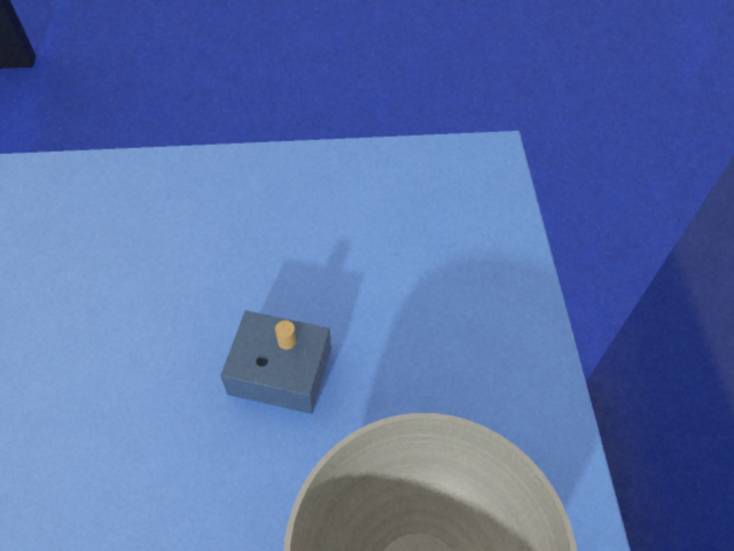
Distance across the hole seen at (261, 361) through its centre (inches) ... 0.4 inches
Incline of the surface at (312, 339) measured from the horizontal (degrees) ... 0 deg
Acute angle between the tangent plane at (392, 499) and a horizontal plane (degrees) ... 45 deg
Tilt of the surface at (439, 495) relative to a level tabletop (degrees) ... 45 deg
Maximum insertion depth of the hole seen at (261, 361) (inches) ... 0.3 inches
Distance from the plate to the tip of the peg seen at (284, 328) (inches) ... 0.8 inches
